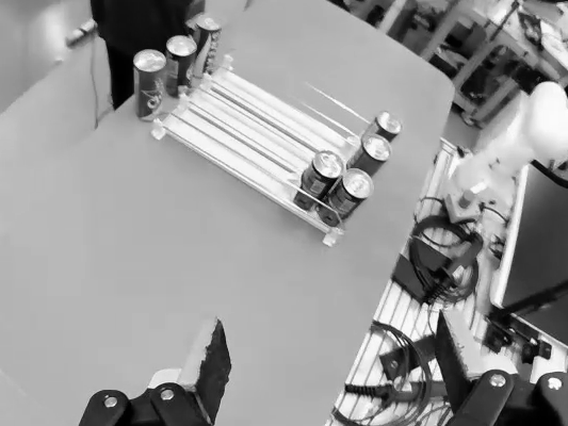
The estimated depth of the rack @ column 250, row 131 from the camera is 71.9 centimeters.
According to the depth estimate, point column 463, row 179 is 99.9 centimeters from the camera.
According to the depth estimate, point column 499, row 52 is 233.1 centimeters from the camera.
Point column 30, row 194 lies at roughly 140.4 centimeters from the camera.
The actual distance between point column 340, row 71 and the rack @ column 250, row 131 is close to 31.9 centimeters.
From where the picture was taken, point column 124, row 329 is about 50.9 centimeters away.
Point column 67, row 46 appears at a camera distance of 179.1 centimeters.
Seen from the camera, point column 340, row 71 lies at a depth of 88.5 centimeters.
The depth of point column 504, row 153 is 85.9 centimeters.
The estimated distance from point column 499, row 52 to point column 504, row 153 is 205.0 centimeters.
